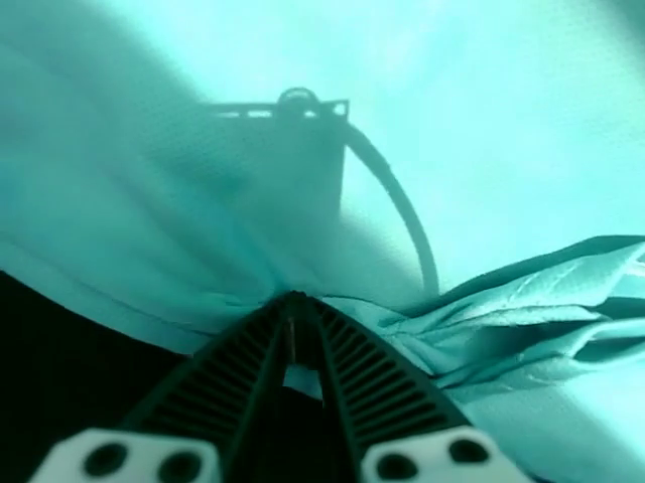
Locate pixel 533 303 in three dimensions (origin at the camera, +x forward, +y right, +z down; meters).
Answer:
(0.126, 0.059, 0.018)

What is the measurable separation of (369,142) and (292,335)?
5.4 centimetres

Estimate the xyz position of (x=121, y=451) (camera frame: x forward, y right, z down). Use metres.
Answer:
(0.074, -0.032, 0.035)

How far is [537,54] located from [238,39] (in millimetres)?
69

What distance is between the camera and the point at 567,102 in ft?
0.361

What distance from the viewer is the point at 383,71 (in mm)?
109

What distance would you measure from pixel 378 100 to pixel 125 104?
0.062 meters

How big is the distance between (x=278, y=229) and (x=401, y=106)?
46mm

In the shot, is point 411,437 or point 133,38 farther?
point 133,38

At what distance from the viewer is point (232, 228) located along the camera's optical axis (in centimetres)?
12.5

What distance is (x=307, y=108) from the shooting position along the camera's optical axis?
0.375 feet

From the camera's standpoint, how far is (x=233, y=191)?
0.121 meters

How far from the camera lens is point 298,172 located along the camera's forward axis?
12.2cm

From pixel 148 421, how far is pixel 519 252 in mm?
103

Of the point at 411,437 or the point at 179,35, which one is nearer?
the point at 411,437

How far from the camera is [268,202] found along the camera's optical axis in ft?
0.405

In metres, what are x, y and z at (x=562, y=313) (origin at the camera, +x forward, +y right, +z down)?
(0.125, 0.067, 0.021)

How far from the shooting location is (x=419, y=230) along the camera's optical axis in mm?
128

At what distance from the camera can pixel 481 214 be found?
0.125 meters

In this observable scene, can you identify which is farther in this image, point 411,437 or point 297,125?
point 297,125

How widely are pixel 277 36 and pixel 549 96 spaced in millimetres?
66
